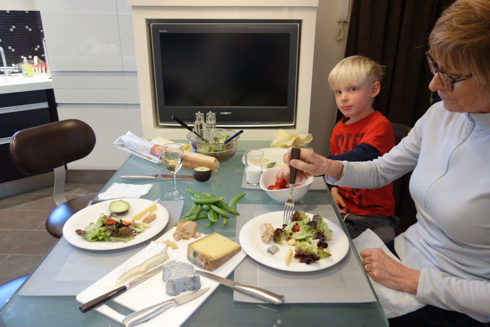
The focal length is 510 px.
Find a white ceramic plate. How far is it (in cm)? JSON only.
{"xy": [278, 258], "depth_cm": 121.1}
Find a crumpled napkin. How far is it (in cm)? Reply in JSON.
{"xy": [382, 292], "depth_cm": 127.9}
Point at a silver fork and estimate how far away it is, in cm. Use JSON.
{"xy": [292, 180], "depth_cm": 143.7}
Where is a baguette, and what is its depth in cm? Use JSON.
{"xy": [192, 157], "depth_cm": 178.1}
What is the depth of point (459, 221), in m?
1.29
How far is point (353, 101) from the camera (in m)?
1.93
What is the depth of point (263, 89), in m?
2.29
